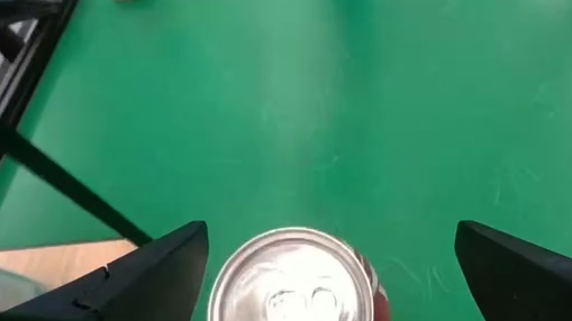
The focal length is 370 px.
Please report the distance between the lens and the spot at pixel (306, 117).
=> 320 millimetres.
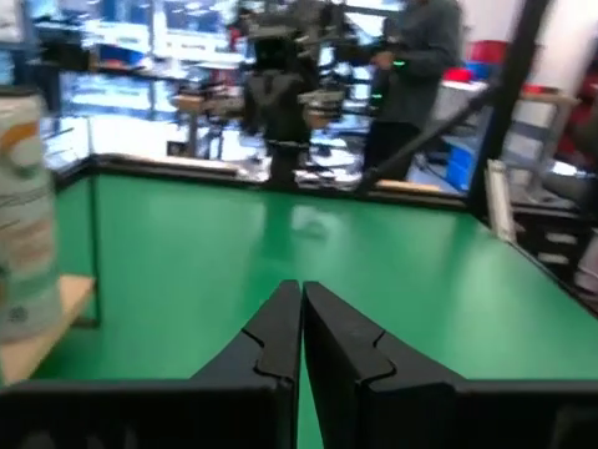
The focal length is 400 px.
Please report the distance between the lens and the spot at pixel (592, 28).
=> 3082 millimetres.
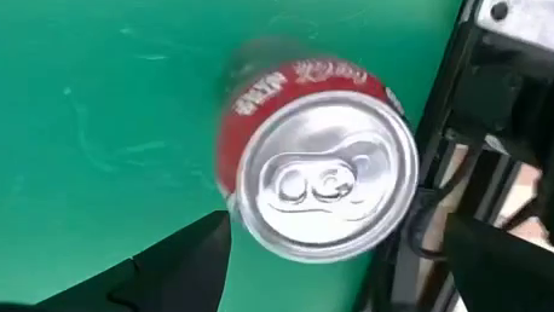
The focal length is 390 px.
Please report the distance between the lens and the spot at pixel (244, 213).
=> 101 millimetres.
